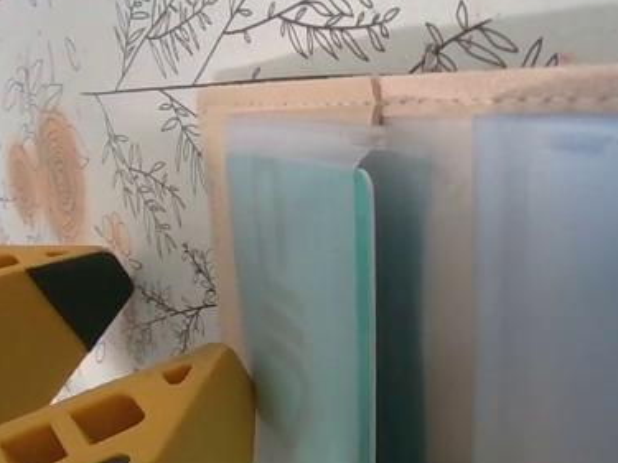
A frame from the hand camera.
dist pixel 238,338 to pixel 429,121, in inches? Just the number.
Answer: 3
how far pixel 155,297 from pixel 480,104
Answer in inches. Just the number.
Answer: 5
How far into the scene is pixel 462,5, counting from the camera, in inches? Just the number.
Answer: 3
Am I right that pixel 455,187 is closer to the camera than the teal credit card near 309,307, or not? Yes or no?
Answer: Yes.
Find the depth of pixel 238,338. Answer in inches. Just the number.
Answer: 5
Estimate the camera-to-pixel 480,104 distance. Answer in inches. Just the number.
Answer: 3
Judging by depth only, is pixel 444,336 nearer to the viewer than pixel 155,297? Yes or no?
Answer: Yes.
